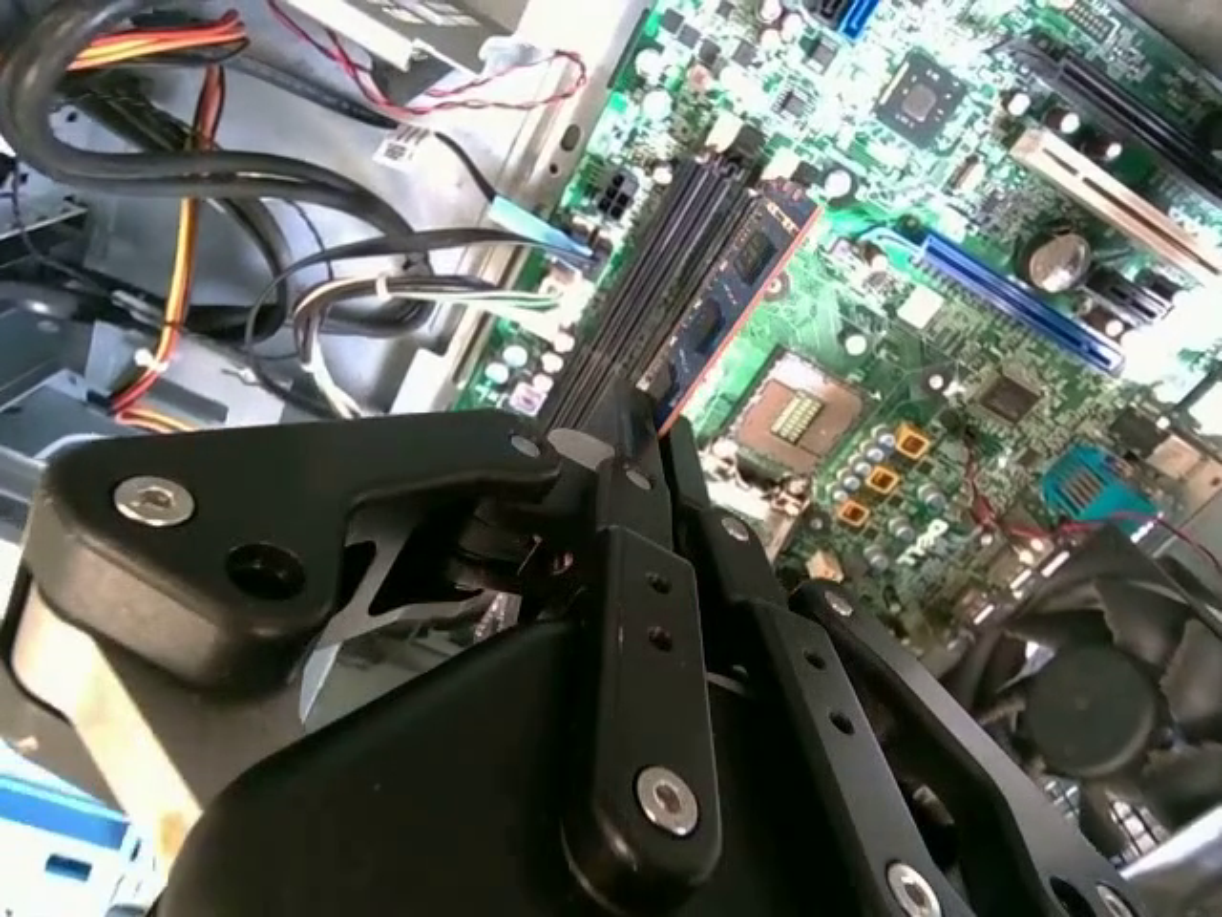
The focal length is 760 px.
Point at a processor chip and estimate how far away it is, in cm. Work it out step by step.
Pixel: (923, 96)
Edges: (892, 81), (947, 119)
Span in pixels = √((947 - 892)² + (119 - 81)²) = 67 px
Real span ≈ 2.2 cm
Depth = focal length · real span / span in pixels = 760 · 2.2 / 67 = 25.0 cm
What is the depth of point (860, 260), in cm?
26.2
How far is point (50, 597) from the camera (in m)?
0.07
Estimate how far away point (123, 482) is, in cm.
6.9
